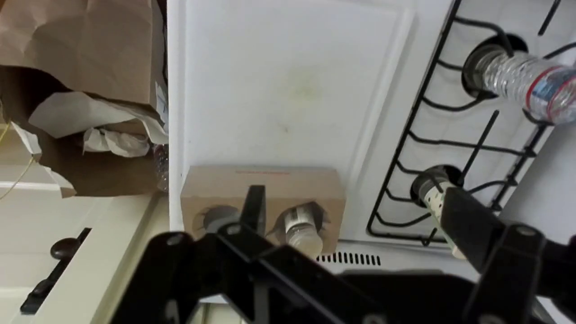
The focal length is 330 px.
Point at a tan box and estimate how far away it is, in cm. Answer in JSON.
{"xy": [299, 186], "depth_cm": 45.4}
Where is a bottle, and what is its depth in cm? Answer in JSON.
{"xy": [527, 79], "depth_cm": 42.3}
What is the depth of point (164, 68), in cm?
63.1
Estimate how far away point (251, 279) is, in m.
0.10
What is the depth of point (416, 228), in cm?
64.4
